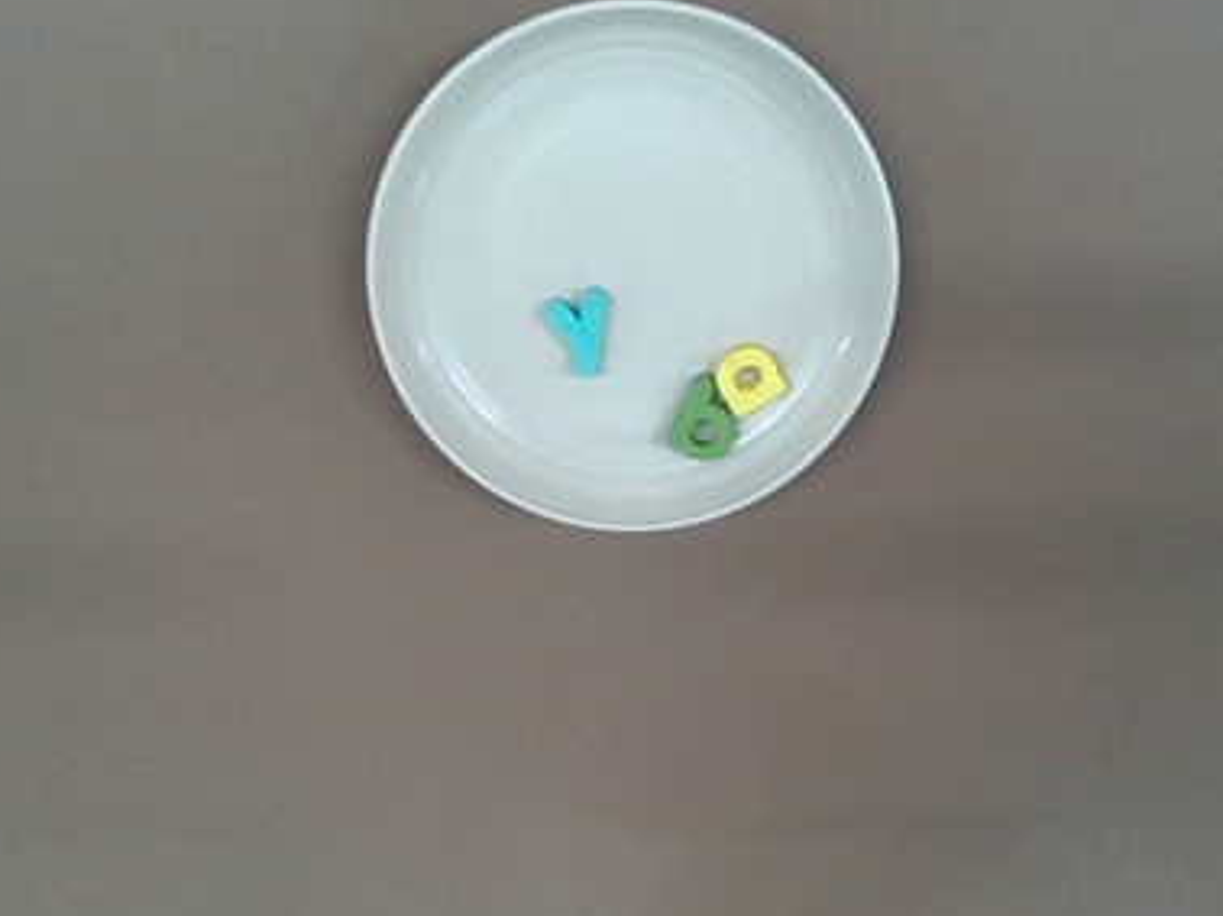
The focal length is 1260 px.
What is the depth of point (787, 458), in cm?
49.8
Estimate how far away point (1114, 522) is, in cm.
53.2
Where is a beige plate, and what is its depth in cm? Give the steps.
Location: (522, 173)
Edge pixels: (632, 1), (632, 532)
Size in pixels = 532 − 1 = 531 px
Actual size ≈ 19.8 cm
Depth = focal length × actual size / size in pixels = 1260 × 19.8 / 531 = 47.0 cm
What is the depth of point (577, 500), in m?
0.508
